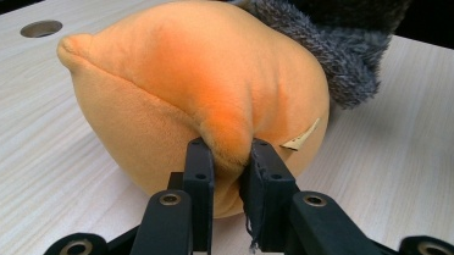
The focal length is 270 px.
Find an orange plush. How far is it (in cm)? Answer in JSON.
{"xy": [188, 73], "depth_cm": 9.5}
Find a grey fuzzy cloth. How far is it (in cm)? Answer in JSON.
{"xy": [344, 28], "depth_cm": 16.2}
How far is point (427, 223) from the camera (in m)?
0.159
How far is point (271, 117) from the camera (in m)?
0.101
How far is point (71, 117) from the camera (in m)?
0.222
